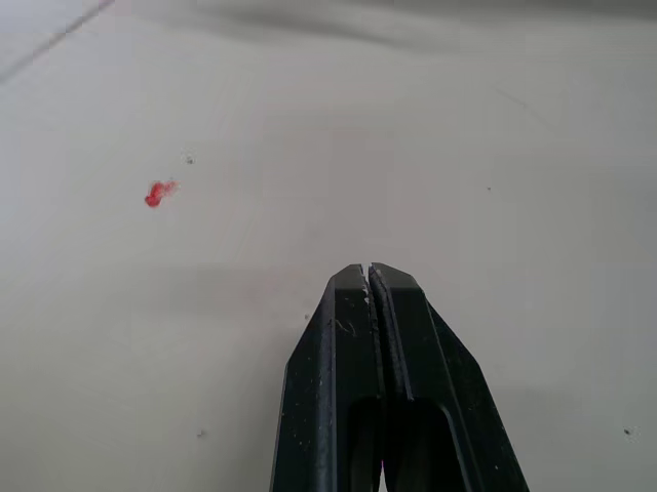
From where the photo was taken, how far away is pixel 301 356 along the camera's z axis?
0.216ft

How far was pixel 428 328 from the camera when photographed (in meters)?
0.068

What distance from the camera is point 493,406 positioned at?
60 millimetres

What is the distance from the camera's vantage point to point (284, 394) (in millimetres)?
61

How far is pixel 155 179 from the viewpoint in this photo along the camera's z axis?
15.5cm

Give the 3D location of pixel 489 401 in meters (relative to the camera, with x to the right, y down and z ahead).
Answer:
(0.024, 0.023, 0.060)

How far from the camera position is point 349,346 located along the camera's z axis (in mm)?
63

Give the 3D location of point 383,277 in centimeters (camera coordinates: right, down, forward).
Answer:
(1.1, 0.6, 8.0)

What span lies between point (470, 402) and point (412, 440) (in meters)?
0.010

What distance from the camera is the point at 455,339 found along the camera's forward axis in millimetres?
70

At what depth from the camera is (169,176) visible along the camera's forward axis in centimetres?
15.6

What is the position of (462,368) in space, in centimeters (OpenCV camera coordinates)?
(2.1, 2.0, 6.4)

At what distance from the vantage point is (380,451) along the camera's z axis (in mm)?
62
